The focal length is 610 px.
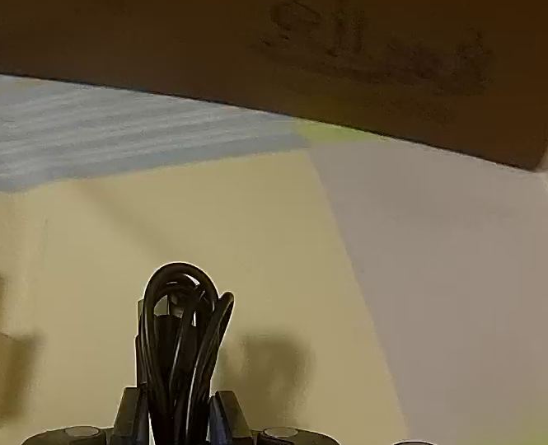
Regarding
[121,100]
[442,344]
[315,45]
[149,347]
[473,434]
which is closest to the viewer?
[149,347]

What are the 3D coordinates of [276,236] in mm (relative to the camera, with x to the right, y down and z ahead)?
(1, 5, 240)

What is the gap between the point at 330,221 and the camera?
0.24 meters

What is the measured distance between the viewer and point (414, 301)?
22.3 centimetres

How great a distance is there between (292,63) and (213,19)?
37 millimetres

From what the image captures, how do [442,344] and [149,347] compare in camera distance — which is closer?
[149,347]

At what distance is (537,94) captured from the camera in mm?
226

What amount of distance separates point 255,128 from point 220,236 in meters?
0.06

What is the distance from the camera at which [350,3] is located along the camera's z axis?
0.22m

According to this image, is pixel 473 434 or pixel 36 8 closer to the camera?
pixel 473 434

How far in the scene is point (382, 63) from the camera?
239 mm

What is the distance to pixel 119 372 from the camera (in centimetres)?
20.6

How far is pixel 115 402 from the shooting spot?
199 millimetres

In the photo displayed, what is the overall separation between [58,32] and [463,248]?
0.672 ft

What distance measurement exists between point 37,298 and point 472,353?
0.538ft

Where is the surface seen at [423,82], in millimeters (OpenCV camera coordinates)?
(61, -56, 241)

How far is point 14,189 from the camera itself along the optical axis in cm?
25.8

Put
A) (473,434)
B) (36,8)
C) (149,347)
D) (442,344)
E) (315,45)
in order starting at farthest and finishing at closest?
(36,8) > (315,45) > (442,344) > (473,434) > (149,347)

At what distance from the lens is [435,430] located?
193 mm

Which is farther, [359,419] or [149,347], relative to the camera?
[359,419]

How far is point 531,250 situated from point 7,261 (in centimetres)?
21.3

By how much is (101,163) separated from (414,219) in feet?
0.45

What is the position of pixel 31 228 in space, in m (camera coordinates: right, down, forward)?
(-0.101, 0.002, 0.244)
